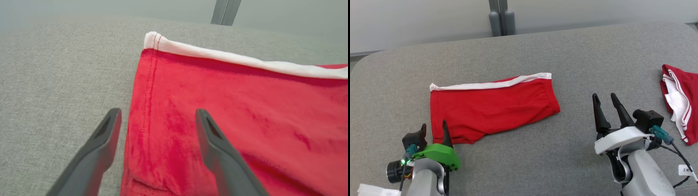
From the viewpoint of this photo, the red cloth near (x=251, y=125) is 15.6 cm away.
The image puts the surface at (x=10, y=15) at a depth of 62.9 cm.
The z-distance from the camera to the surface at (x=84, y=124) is 15.3 cm.
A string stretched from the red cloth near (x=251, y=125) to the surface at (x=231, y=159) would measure 9.1 cm.
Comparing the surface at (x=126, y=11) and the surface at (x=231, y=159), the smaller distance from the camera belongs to the surface at (x=231, y=159).
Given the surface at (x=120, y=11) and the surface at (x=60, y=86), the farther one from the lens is the surface at (x=120, y=11).
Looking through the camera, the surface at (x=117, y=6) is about 60.5 cm away.
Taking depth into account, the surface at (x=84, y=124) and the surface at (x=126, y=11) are 56.3 cm apart.
